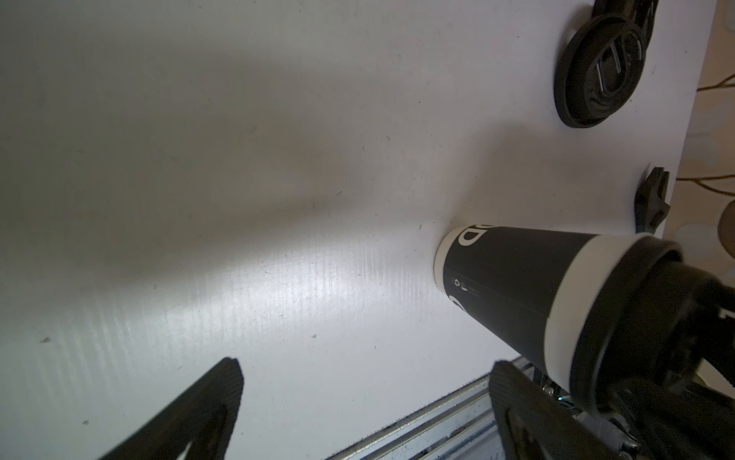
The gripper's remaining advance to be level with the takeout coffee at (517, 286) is 0.05 m.
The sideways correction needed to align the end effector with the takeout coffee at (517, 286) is 0.08 m right.
